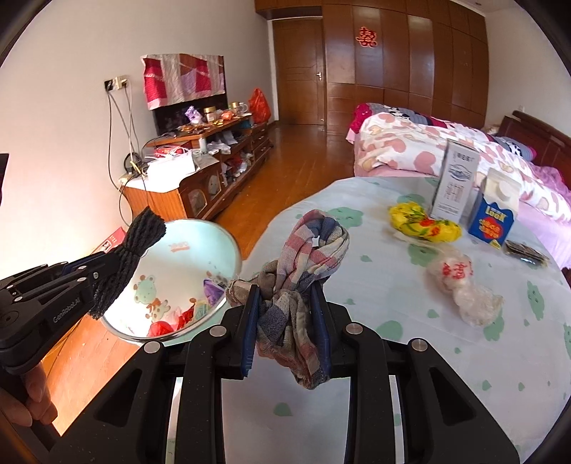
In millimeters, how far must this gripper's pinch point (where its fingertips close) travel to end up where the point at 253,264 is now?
119

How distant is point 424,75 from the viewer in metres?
2.018

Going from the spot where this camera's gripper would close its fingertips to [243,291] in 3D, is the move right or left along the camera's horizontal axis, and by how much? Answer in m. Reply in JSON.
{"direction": "left", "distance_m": 0.021}

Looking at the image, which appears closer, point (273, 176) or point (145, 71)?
point (145, 71)

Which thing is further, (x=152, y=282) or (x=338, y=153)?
(x=338, y=153)

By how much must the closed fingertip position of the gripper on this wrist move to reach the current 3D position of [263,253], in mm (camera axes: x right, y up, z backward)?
(-23, 14, -126)

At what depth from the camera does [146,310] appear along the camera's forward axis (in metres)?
0.335

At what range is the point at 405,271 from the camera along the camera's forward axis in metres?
0.224

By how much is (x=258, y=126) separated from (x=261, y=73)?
1.818m

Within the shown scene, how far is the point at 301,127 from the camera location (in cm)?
348.6

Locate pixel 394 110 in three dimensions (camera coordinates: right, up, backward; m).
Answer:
(1.034, 1.146, -1.610)

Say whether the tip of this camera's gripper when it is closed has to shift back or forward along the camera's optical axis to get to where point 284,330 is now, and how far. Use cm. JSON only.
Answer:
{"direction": "back", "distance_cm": 3.8}

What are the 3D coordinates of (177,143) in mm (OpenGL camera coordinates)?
(-663, 573, -1199)

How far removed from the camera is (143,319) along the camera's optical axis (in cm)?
32.0

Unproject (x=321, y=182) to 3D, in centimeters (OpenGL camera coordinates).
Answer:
(31.5, 42.4, -175.7)

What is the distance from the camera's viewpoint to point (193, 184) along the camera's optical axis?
1100mm

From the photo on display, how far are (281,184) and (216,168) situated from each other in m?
0.597

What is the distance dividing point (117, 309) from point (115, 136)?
1.206 metres

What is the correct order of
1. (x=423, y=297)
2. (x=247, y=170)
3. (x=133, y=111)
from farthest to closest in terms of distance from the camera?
(x=247, y=170) > (x=133, y=111) > (x=423, y=297)

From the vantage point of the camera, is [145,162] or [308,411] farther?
[145,162]

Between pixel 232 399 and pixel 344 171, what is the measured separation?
2.041 metres

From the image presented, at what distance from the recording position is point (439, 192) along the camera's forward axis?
273mm

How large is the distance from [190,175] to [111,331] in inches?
36.98

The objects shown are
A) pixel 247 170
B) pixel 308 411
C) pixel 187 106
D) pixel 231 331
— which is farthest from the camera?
pixel 247 170

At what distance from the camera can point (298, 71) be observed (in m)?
3.023

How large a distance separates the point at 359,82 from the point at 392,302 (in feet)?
11.044

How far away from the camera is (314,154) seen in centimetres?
231.7
